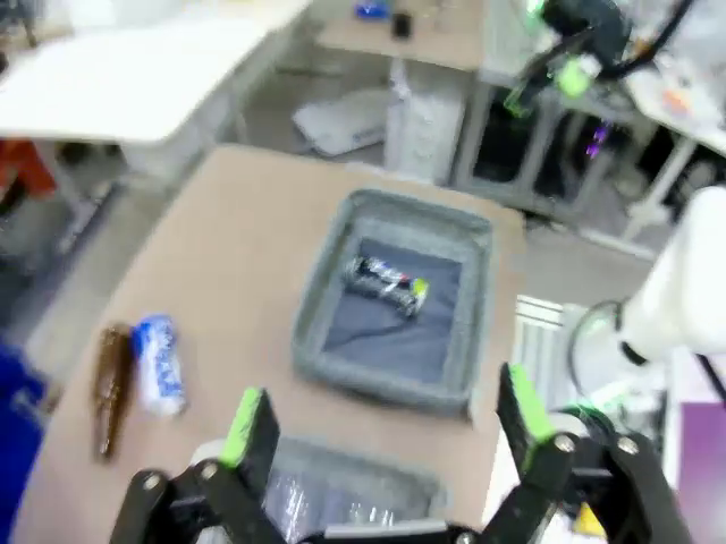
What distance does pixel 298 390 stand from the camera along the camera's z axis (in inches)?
20.06

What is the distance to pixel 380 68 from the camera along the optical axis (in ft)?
8.48

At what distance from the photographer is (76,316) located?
1.44m

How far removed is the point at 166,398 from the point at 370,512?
276mm

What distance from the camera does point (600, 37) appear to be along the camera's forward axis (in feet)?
1.02

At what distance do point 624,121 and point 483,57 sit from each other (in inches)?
23.11

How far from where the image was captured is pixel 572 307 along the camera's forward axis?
0.74 metres

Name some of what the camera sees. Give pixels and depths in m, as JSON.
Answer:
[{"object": "Can basket", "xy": [477, 307], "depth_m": 0.551}, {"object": "blue can", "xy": [157, 364], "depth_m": 0.460}]

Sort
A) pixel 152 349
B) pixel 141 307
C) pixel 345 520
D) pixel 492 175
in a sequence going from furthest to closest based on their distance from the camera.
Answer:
pixel 492 175 > pixel 141 307 > pixel 152 349 > pixel 345 520

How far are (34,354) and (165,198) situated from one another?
956 millimetres

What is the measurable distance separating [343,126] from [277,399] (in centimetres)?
184.2

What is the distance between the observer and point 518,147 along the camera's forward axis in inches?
67.38

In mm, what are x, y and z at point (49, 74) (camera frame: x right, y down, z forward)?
(-1095, -712, 996)

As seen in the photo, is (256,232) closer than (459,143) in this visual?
Yes

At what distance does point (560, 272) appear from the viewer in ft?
5.52

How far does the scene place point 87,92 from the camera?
2.956 feet

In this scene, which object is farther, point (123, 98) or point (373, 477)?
point (123, 98)

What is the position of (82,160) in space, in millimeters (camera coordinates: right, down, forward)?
(-1637, -687, 1928)
